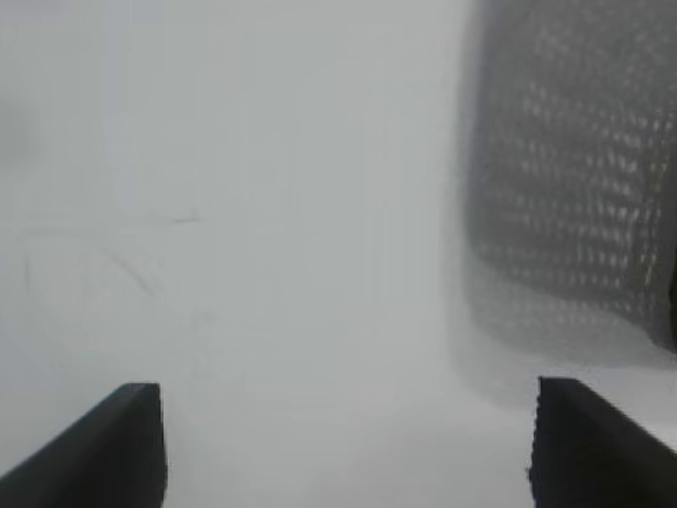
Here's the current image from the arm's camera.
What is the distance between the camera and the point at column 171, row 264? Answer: 0.334 m.
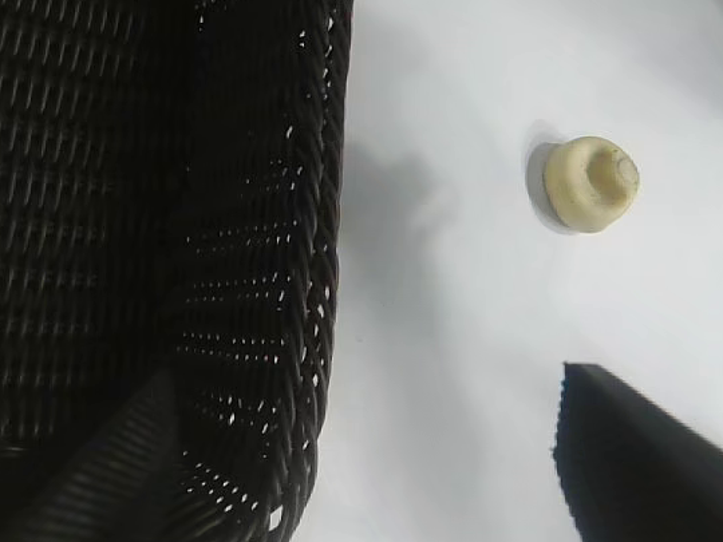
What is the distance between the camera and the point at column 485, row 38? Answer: 0.547 m.
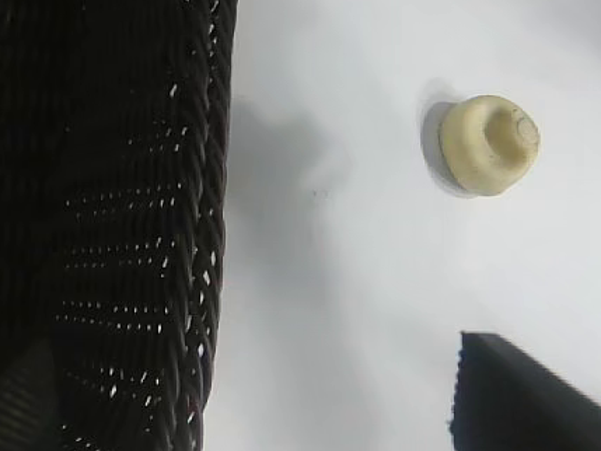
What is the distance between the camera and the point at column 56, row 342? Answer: 0.311 m.
